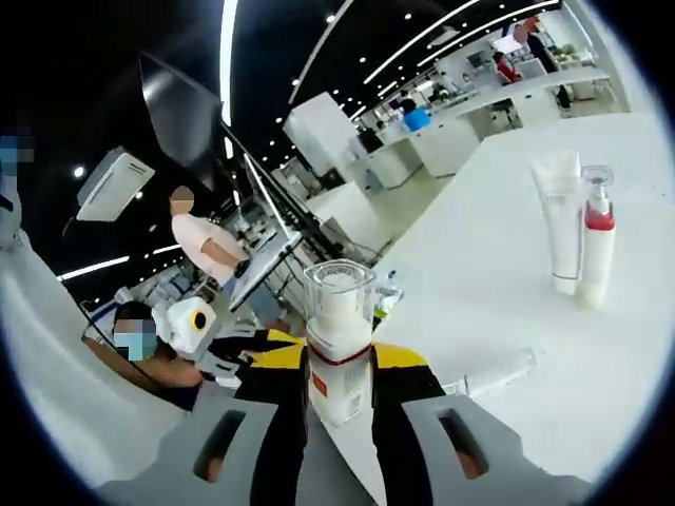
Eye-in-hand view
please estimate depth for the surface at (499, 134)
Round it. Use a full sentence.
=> The distance from the camera to the surface at (499, 134) is 0.71 m.
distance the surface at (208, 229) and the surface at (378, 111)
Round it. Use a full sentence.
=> The 3D distance between the surface at (208, 229) and the surface at (378, 111) comes to 5.36 m.
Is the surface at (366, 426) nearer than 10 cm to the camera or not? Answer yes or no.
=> No
